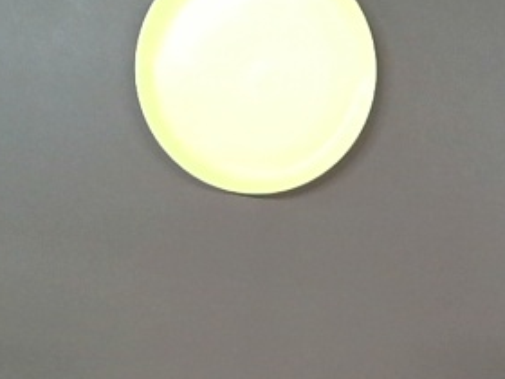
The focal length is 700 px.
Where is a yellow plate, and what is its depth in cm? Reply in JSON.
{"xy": [255, 47], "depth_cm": 54.3}
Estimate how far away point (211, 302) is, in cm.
58.2
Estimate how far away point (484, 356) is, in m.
0.579
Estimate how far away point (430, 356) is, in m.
0.581
